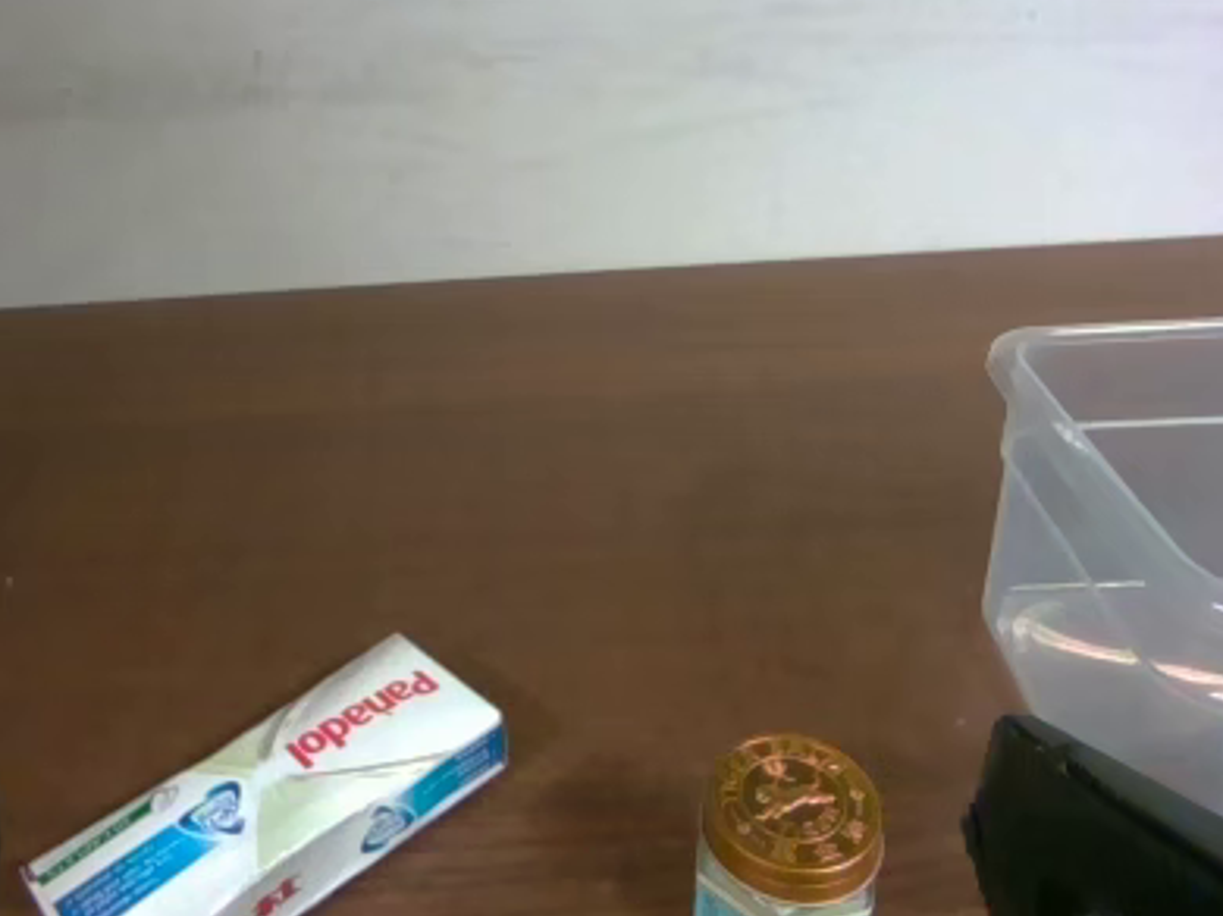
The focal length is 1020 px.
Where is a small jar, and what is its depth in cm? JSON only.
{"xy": [791, 848], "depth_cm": 22.0}
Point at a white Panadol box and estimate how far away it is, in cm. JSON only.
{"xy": [214, 857], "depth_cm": 24.9}
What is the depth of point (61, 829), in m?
0.30
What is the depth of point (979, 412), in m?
0.46
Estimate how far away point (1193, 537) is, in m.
0.34
